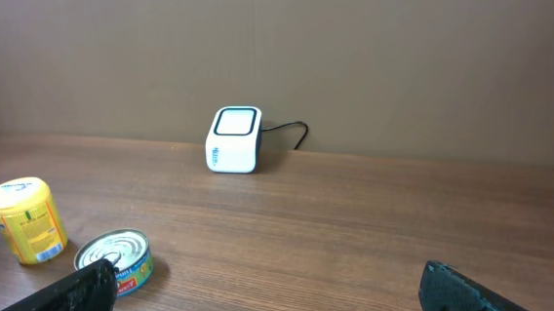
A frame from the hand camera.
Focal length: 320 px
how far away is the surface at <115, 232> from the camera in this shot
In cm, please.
35.8 centimeters
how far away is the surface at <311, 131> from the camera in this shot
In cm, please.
64.3 centimeters
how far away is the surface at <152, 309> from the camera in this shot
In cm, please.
29.8 centimeters
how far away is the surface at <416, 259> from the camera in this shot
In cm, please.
35.6 centimeters
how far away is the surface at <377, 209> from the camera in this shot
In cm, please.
44.9 centimeters
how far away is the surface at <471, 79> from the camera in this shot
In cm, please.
54.2 centimeters
